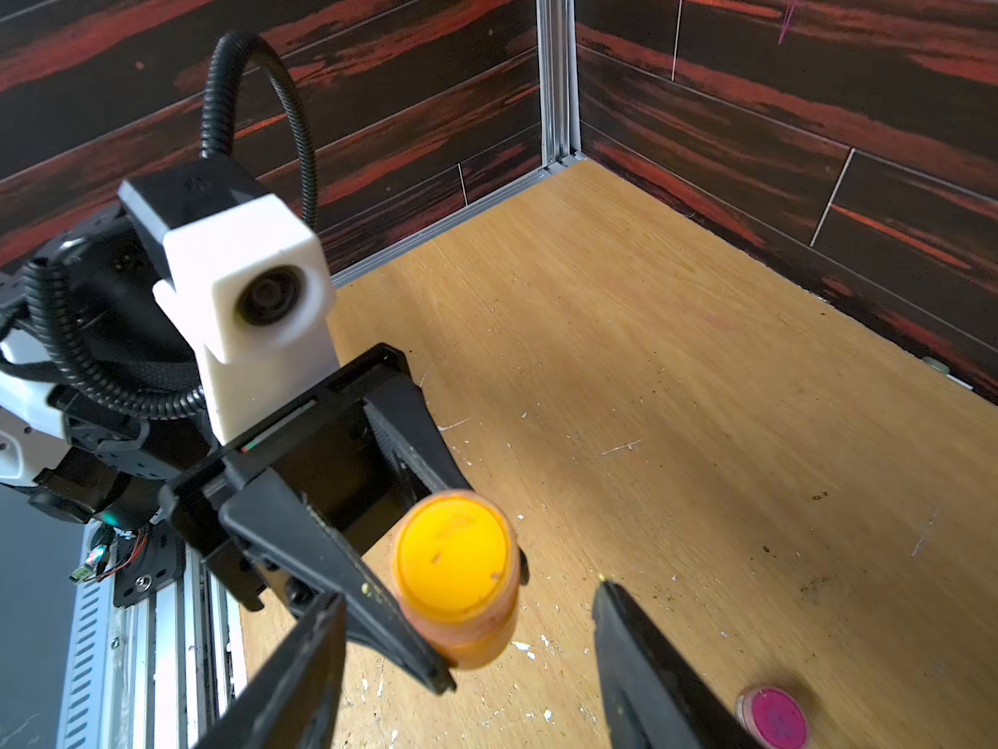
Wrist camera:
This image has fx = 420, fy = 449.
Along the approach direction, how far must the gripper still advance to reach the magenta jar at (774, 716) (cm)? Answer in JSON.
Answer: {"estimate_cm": 8.5}
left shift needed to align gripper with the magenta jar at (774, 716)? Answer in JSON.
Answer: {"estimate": false}
